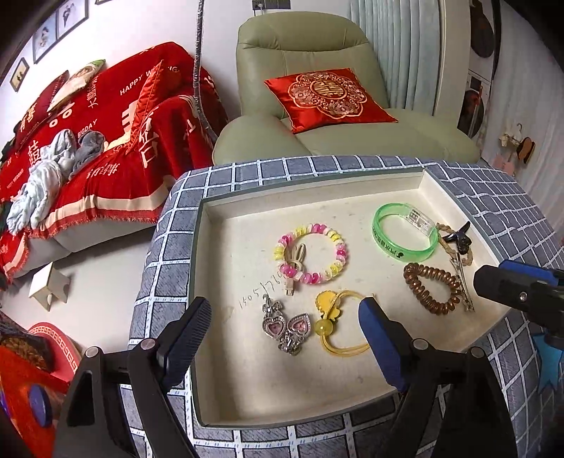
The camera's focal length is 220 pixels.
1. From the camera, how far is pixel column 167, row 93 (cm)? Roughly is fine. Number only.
66
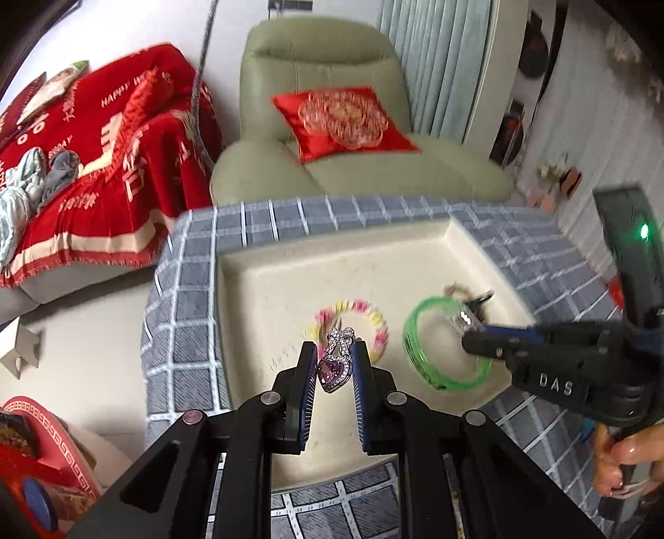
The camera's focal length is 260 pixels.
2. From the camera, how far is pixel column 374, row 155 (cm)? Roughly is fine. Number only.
71
